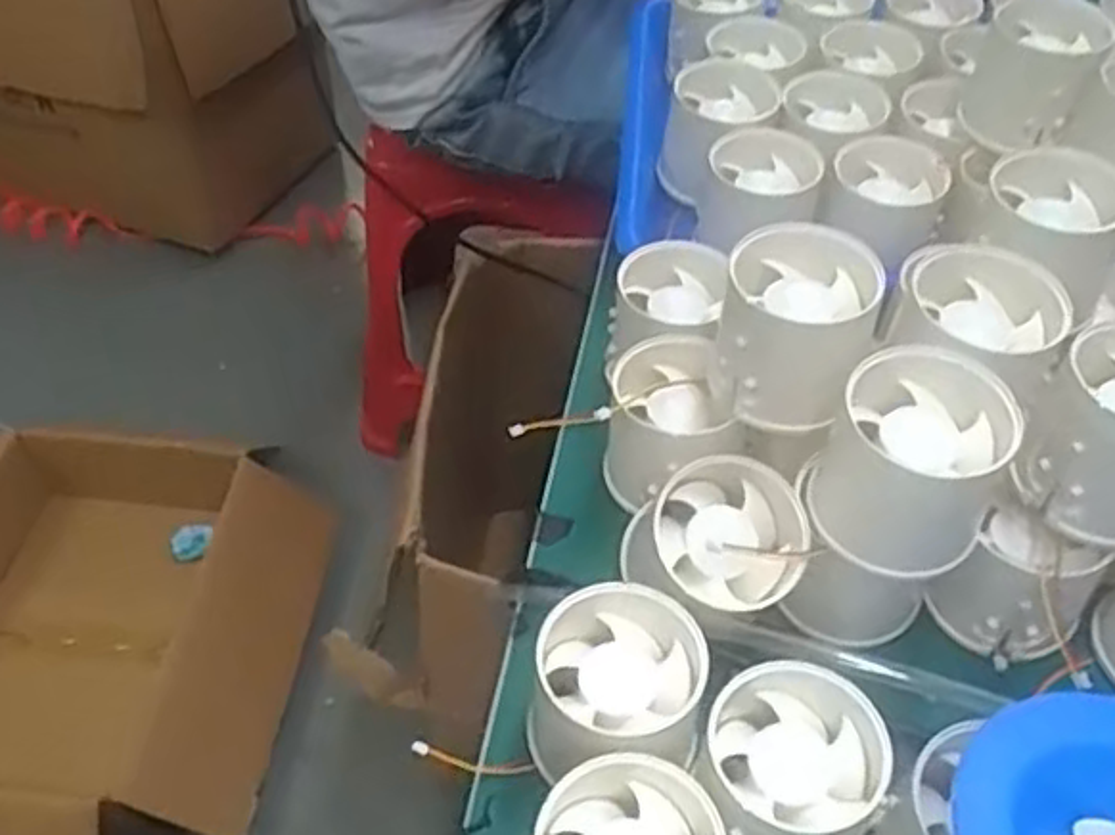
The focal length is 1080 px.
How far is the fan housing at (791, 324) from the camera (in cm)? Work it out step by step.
Edge pixels: (800, 221), (800, 428)
True size ~ 7.2 cm
Size in pixels = 428 - 221 = 207 px
Depth = focal length * true size / size in pixels = 1080 * 7.2 / 207 = 37.6 cm
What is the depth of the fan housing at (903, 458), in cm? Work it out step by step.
Edge pixels: (964, 353), (860, 561)
True size ~ 7.3 cm
Size in pixels = sqrt((964 - 860)**2 + (561 - 353)**2) = 233 px
Depth = focal length * true size / size in pixels = 1080 * 7.3 / 233 = 33.8 cm
